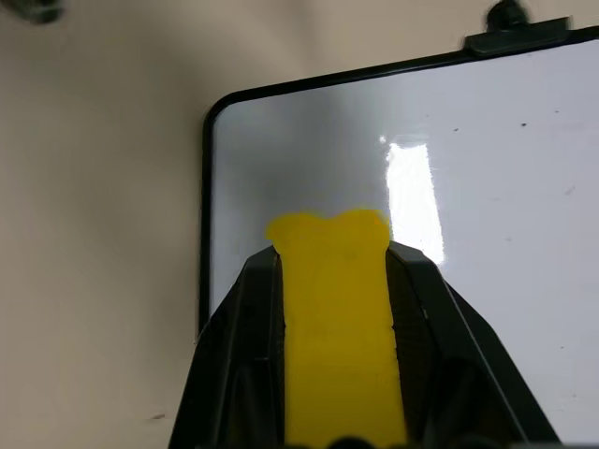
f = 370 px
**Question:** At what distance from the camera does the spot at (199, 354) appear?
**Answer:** Roughly 6.3 centimeters.

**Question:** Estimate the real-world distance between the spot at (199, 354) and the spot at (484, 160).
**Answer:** They're about 10.0 centimeters apart.

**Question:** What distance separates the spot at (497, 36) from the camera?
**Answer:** 12.1 centimeters, roughly.

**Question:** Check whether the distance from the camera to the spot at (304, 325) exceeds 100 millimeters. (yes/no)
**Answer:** No

